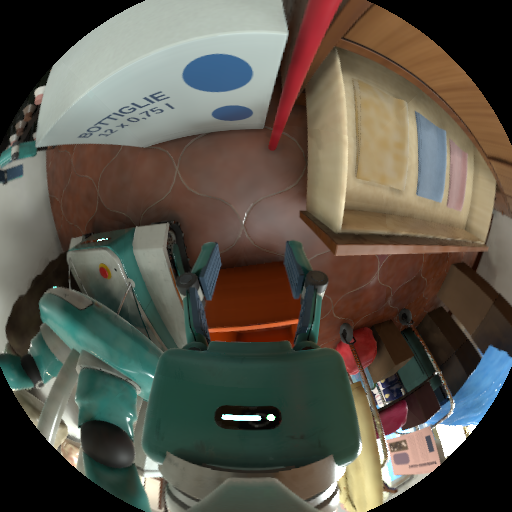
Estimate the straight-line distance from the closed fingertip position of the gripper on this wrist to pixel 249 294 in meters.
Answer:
0.30

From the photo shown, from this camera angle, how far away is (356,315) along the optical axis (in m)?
0.70

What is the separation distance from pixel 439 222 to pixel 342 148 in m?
0.62

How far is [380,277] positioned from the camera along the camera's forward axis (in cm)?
59.7

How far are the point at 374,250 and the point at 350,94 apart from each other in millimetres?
376

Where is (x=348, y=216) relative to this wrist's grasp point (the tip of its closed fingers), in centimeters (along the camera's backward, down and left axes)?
(-15.7, -8.3, -18.7)

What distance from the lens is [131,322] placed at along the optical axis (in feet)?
1.29

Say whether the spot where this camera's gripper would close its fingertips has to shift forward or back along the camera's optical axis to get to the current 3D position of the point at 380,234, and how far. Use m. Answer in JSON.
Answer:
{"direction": "forward", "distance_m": 0.094}

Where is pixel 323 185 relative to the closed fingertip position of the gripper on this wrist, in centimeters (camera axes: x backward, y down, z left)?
(-12.0, -12.6, -11.9)

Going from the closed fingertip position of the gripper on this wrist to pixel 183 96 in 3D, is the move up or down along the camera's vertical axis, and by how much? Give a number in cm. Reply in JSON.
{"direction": "up", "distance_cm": 22.6}

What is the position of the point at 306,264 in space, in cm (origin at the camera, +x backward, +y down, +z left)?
(-11.2, 0.6, -3.5)

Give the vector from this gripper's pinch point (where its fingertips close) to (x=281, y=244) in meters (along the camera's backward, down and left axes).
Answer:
(-0.384, -0.040, -0.083)

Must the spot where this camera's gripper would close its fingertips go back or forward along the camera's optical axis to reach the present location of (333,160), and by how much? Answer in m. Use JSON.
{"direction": "forward", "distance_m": 0.068}

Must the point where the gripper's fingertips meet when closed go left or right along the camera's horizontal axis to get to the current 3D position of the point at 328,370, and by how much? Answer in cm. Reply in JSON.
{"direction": "right", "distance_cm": 2.7}

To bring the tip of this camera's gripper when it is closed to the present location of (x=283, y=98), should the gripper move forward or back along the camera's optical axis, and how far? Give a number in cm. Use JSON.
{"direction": "forward", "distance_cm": 2.0}

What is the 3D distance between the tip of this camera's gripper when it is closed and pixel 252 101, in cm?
25.9

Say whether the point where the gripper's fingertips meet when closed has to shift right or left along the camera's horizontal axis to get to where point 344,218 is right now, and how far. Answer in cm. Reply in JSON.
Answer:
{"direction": "right", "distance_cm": 16.7}

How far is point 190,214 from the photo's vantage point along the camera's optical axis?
0.47m

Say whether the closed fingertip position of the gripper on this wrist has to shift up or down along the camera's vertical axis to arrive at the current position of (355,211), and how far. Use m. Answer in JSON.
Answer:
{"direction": "up", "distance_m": 0.111}

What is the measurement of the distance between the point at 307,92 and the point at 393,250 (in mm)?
360
